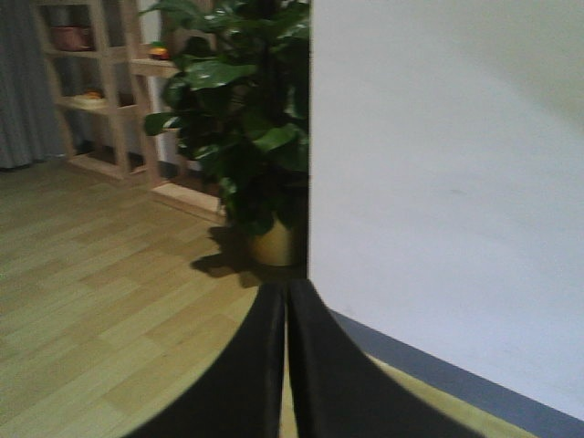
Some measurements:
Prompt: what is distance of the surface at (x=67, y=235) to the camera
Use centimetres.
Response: It's about 227.9cm away.

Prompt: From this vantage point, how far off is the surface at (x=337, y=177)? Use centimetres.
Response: Its depth is about 133.6cm.

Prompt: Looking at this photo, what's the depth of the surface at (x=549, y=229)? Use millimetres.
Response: Roughly 1024mm from the viewpoint.

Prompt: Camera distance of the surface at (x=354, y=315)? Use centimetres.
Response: Around 149.5cm.

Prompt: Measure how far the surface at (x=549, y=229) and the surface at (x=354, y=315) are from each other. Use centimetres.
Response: approx 67.2cm

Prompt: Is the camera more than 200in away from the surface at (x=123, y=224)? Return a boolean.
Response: False

